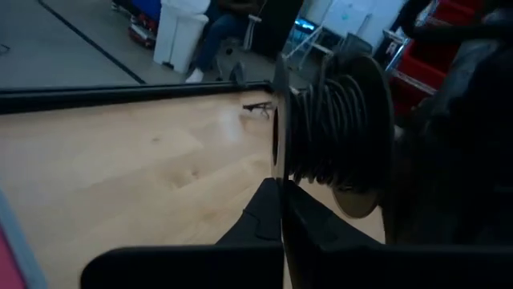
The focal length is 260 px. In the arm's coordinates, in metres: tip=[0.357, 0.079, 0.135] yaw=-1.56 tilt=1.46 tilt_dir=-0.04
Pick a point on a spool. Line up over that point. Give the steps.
Spool: at (333, 132)
Going straight down, the gripper lands: below the picture
Gap right in the picture ≈ 0.010 m
Gap up in the picture ≈ 0.010 m
Picture right, in the arm's axes = (cos(yaw), sin(yaw)) = (cos(-1.56), sin(-1.56)) = (0.011, -1.000)
Picture up, in the arm's axes = (-sin(yaw), cos(yaw)) = (1.000, 0.011)
Move = gap right * picture right + gap up * picture up = 0.010 * (0.011, -1.000) + 0.010 * (1.000, 0.011) = (0.010, -0.010) m
Target = tip + move = (0.357, 0.079) + (0.010, -0.010) = (0.367, 0.069) m
Length of the move = sqrt(0.010^2 + (-0.010)^2) = 0.014 m
Already lined up (within 0.02 m)? 0.014 < 0.02, so yes
